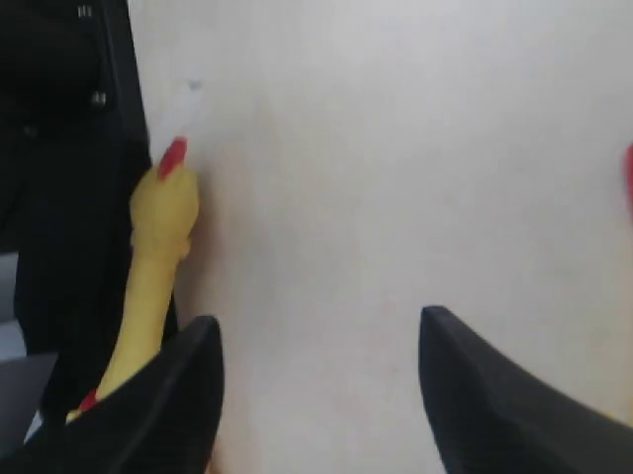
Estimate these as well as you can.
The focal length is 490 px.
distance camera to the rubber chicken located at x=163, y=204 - 26.8cm
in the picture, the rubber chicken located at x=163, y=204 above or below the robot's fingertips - above
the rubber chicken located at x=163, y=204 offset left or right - left: 8.3cm
